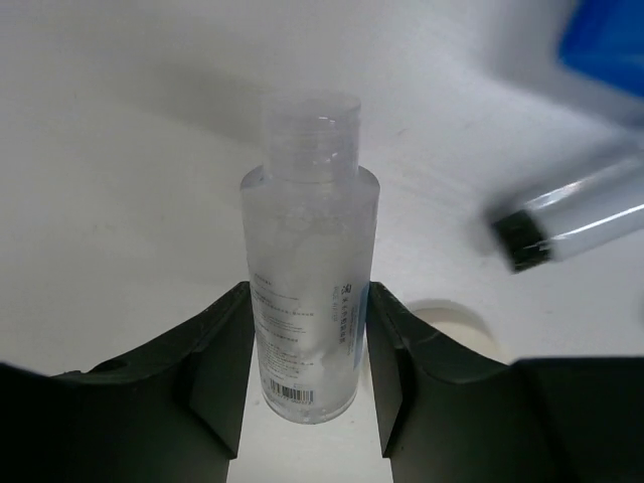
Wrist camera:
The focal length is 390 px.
### Which one is closer to the lens, the surface at column 516, row 132 or the surface at column 227, row 407, in this image?
The surface at column 227, row 407.

### Assess if the surface at column 468, row 211 is at a larger distance from the camera than the surface at column 500, row 417.
Yes.

### Not the pixel distance, the real one: how far is the surface at column 500, row 417 from the surface at column 516, row 132?
0.190 metres.

